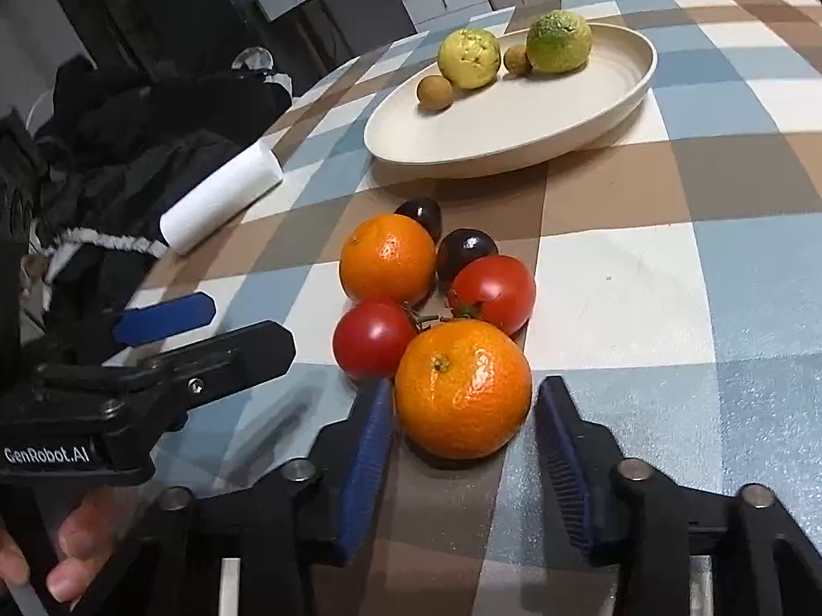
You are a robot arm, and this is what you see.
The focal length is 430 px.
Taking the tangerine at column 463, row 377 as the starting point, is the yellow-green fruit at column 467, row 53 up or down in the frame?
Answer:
up
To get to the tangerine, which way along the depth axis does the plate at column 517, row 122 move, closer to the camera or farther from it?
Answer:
closer
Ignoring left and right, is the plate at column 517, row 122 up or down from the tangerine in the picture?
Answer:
up
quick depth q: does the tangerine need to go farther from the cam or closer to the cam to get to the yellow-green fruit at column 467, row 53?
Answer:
farther
